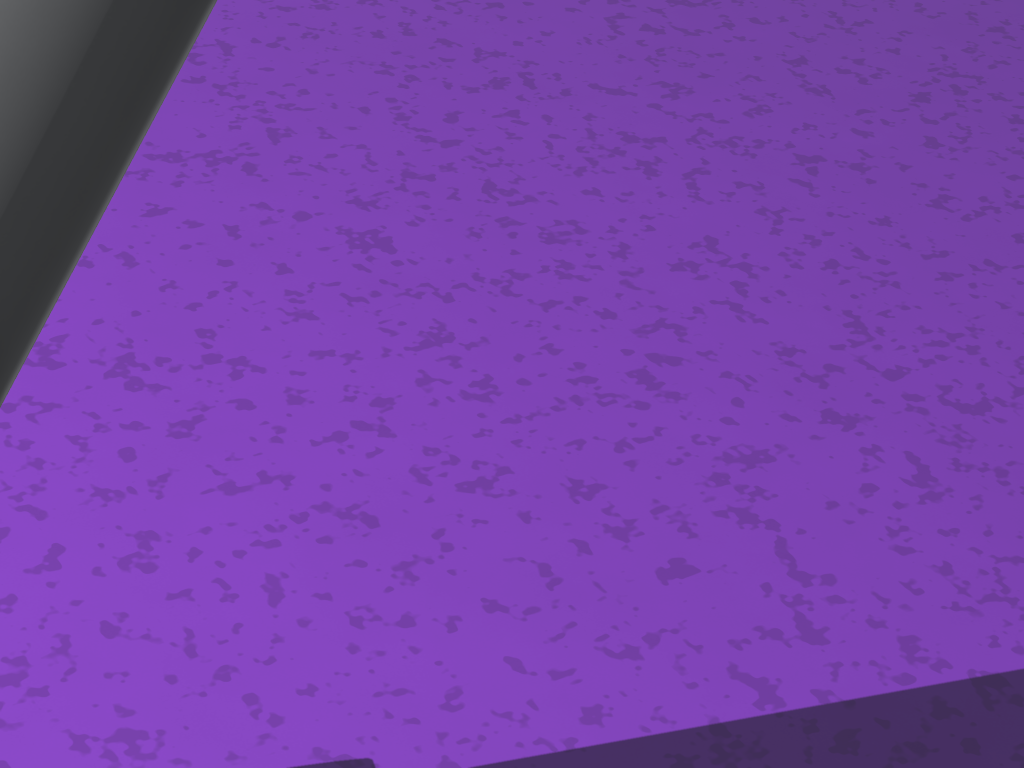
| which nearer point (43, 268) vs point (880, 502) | point (43, 268) |
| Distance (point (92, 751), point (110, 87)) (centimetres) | 26.2 |
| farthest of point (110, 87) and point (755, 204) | point (755, 204) |
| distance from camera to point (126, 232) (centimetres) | 90.9 |
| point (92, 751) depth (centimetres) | 65.5 |
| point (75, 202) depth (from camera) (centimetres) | 46.5 |
